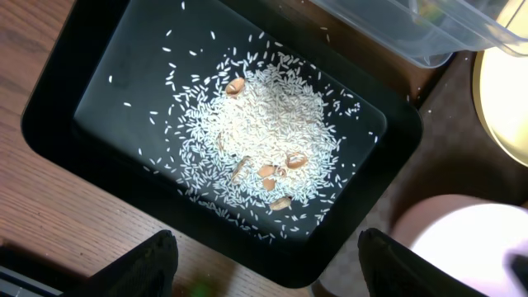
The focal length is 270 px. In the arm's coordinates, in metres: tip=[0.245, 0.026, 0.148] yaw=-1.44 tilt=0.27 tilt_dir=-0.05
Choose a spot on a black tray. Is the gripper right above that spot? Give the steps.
Black tray: at (88, 133)
Spot straight below the gripper: (256, 155)
Offset right in the picture ≈ -0.152 m
Offset up in the picture ≈ 0.020 m
Picture right, in the arm's axes = (cos(yaw), sin(yaw)) = (cos(-1.44), sin(-1.44)) = (0.130, -0.991)
Picture up, in the arm's axes = (-sin(yaw), cos(yaw)) = (0.991, 0.130)
Move = offset right × picture right + offset up × picture up = -0.152 × (0.130, -0.991) + 0.020 × (0.991, 0.130) = (0.000, 0.153) m
Target = tip + move = (0.245, 0.026) + (0.000, 0.153) = (0.245, 0.179) m
Distance to move = √(0.000² + 0.153²) = 0.153 m
Lined up (within 0.02 m)? 0.153 ≥ 0.02, so no
